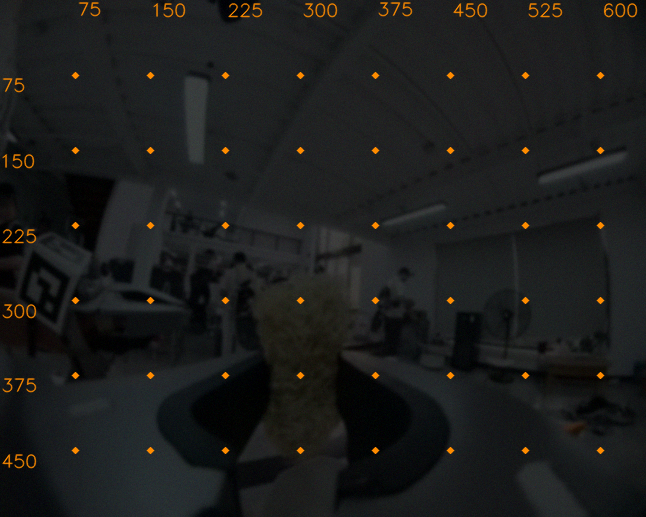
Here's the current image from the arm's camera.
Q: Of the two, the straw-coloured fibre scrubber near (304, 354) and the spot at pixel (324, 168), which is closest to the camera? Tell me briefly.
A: The straw-coloured fibre scrubber near (304, 354), I think.
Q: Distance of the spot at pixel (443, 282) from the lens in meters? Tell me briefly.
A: Maybe 3.79 m.
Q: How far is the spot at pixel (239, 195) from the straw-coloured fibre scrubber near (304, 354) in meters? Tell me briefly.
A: They're about 3.44 m apart.
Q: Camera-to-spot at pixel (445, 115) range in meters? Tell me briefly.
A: 1.36 m, roughly.
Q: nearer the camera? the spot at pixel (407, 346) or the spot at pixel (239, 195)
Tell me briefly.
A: The spot at pixel (239, 195) is closest.
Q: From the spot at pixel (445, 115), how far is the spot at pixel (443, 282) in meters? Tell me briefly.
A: Roughly 3.36 m in a straight line.
